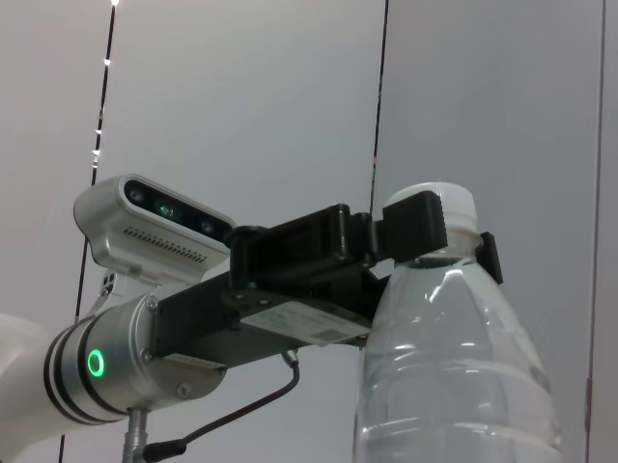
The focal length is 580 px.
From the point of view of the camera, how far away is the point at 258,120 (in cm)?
84.1

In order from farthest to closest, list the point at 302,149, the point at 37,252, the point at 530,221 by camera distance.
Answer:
the point at 302,149, the point at 37,252, the point at 530,221

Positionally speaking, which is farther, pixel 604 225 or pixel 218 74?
pixel 218 74

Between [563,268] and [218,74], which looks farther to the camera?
[218,74]

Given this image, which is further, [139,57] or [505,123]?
[139,57]

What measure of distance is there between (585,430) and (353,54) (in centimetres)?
62.4

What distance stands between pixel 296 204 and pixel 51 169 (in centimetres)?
32.7

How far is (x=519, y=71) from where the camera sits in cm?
65.7

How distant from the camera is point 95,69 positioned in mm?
758

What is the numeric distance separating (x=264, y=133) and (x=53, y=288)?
34.7cm

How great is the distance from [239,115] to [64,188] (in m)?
0.253

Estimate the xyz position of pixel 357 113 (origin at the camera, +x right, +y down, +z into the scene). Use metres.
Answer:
(0.065, -0.186, 0.908)

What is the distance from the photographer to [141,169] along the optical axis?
77.3cm

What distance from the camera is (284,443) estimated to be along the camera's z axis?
0.835m

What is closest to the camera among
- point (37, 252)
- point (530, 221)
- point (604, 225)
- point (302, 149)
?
point (604, 225)

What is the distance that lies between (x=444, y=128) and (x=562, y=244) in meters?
0.260

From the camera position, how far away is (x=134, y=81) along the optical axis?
77.5 cm

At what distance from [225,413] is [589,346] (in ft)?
1.589

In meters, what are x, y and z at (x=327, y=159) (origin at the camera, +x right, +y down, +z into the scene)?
(0.018, -0.111, 0.883)

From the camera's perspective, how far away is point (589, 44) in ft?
1.870

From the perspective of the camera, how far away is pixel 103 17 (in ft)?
2.519

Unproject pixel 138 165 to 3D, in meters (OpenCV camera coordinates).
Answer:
(-0.233, -0.089, 0.772)

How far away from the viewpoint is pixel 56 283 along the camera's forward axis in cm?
72.9
